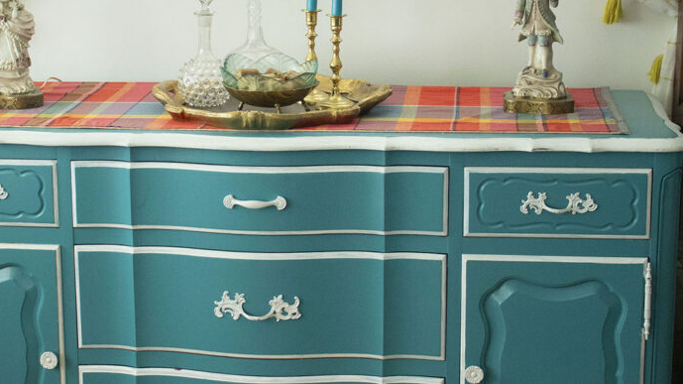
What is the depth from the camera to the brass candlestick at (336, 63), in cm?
226.0
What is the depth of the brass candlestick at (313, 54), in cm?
228.5
